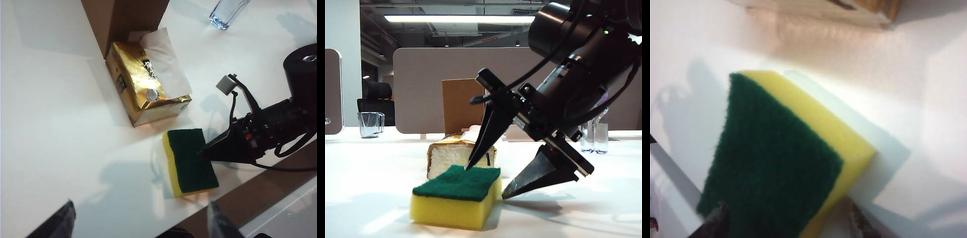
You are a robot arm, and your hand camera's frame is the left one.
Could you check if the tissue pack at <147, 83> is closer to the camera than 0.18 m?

no

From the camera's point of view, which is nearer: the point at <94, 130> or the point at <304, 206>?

Of the point at <94, 130> and the point at <304, 206>, the camera is closer to the point at <94, 130>.

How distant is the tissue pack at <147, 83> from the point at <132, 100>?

From the point at <132, 100> to the tissue pack at <147, 83> it is 0.034 m.

